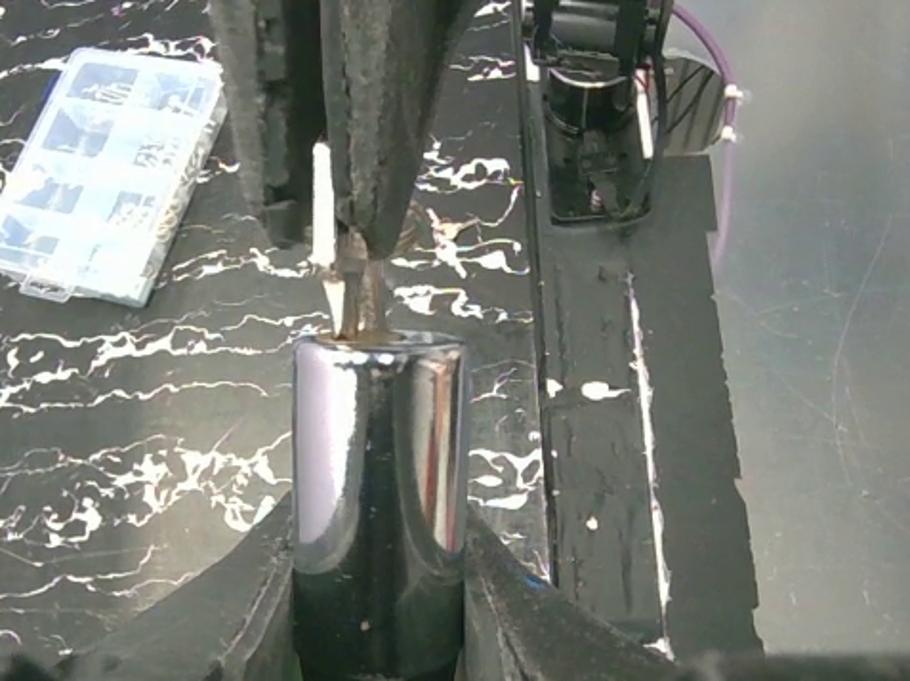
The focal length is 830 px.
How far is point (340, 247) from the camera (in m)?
0.090
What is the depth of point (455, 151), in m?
0.635
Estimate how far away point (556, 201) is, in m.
0.602
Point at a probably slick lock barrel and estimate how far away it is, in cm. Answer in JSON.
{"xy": [378, 390], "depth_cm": 9.2}
